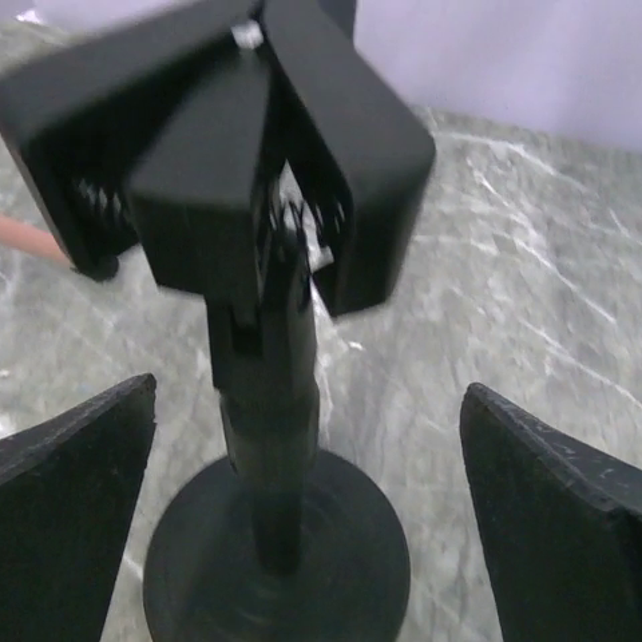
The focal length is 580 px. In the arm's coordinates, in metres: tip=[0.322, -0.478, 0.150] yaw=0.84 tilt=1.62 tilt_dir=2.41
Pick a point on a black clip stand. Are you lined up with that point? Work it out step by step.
Black clip stand: at (155, 119)
Spot straight below the gripper: (305, 553)
Error right in the picture ~ -0.018 m
Error up in the picture ~ -0.022 m, ignoring height (the point only appears above the landing spot because of the viewpoint)
Picture right, in the arm's axes = (cos(yaw), sin(yaw)) = (cos(0.84), sin(0.84)) = (0.667, 0.745)
Picture up, in the arm's axes = (-sin(yaw), cos(yaw)) = (-0.745, 0.667)
Move = error right * picture right + error up * picture up = -0.018 * (0.667, 0.745) + (-0.022) * (-0.745, 0.667) = (0.004, -0.028) m
New position = tip + move = (0.322, -0.478) + (0.004, -0.028) = (0.326, -0.506) m
Length of the move = sqrt(0.004**2 + (-0.028)**2) = 0.028 m
Lined up (within 0.02 m)? 0.028 >= 0.02, so no
